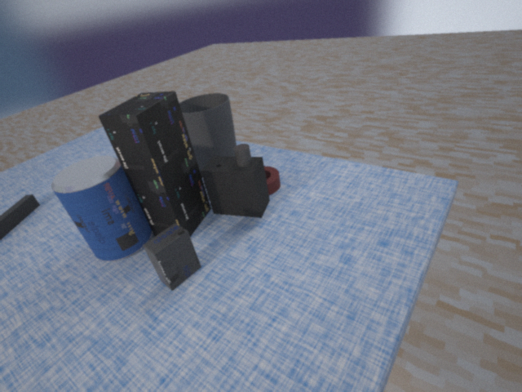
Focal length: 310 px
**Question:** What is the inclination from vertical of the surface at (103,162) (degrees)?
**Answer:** 90

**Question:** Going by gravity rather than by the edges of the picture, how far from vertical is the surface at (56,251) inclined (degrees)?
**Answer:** 90

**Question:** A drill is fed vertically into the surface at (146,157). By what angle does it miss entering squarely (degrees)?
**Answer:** 90

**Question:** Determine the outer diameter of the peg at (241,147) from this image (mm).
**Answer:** 19

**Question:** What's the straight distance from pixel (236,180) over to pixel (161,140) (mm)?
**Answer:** 99

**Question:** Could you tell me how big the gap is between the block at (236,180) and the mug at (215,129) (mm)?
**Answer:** 60

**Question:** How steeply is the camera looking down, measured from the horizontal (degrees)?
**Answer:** 34

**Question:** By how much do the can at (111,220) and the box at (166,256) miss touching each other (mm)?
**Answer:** 64

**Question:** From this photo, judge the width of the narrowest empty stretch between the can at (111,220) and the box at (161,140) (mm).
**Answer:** 4

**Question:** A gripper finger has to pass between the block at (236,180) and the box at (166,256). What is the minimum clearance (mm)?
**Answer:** 83

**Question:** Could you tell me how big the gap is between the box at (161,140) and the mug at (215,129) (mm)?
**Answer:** 72

